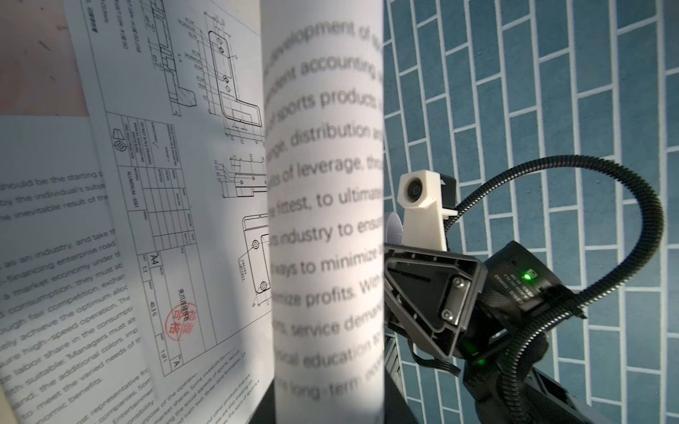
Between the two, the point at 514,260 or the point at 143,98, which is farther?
the point at 514,260

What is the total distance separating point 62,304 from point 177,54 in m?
0.172

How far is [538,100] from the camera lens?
375 mm

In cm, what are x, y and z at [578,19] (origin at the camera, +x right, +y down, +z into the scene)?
(35.3, -28.1, 34.0)

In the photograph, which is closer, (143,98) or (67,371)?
(67,371)

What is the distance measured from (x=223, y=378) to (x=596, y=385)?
0.595m

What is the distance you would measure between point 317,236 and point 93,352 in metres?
0.159

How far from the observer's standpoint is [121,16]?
0.496 feet

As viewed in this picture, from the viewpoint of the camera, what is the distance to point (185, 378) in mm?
167

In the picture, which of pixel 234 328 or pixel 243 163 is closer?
pixel 234 328

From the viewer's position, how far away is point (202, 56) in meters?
0.198

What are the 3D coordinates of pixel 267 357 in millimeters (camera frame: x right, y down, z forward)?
(-61, 117, 233)

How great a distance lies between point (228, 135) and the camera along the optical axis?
0.698ft

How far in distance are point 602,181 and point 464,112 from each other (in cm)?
22.3

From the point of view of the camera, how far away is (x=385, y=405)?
0.067m

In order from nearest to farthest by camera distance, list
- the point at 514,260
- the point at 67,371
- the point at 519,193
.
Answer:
the point at 67,371 < the point at 514,260 < the point at 519,193

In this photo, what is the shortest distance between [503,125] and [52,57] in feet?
1.724

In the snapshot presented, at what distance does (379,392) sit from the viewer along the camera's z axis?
61 millimetres

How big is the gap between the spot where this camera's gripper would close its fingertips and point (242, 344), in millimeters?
145

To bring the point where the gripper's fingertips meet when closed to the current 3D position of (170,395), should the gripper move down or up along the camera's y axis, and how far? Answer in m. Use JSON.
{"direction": "down", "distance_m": 0.052}

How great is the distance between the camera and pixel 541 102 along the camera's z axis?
0.373 meters

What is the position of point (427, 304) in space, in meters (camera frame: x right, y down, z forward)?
(0.060, 0.043, 0.146)

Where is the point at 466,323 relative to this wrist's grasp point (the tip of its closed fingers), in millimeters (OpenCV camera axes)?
(79, -1, 41)

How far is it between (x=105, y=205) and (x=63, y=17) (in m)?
0.096

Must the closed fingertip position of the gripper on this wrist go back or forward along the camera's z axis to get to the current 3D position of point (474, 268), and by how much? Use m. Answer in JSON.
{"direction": "forward", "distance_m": 0.044}

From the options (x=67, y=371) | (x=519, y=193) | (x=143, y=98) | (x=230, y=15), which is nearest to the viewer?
(x=67, y=371)

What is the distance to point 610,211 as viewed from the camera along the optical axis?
36.0cm
